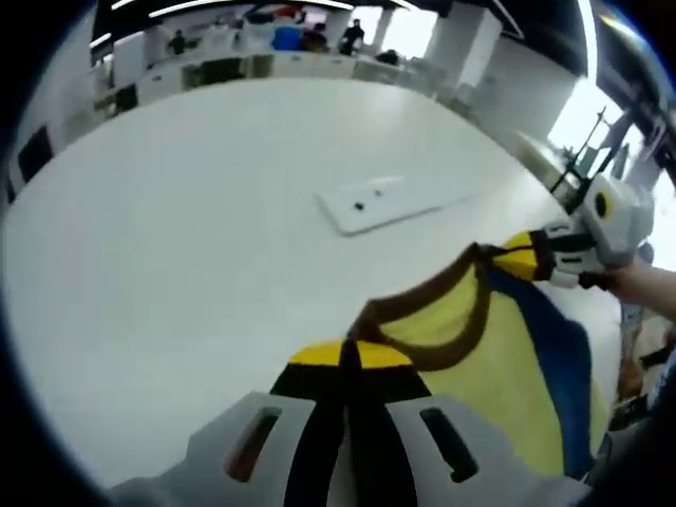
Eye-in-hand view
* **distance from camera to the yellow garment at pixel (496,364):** 13 cm
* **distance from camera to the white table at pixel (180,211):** 16 cm
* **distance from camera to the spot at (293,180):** 22 cm
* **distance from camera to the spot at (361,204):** 21 cm
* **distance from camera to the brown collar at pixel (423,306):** 16 cm
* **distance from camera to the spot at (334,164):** 25 cm
